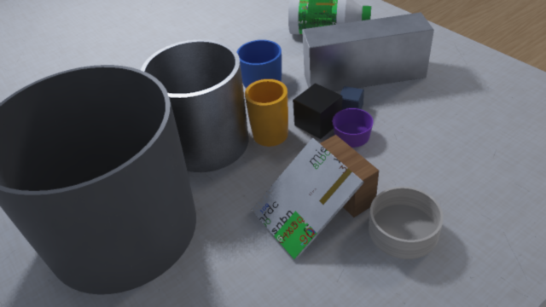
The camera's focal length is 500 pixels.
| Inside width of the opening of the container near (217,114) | 0.099 meters |
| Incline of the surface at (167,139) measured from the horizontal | 89° |
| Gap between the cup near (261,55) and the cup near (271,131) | 0.060 meters |
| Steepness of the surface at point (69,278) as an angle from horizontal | 87° |
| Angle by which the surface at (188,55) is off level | 89° |
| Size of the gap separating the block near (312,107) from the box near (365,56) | 0.029 meters |
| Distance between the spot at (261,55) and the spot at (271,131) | 0.166 meters |
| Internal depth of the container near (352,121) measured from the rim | 0.020 meters |
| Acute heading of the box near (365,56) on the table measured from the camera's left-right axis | 8° |
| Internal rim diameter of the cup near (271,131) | 0.041 meters |
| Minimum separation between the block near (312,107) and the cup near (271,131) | 0.009 meters |
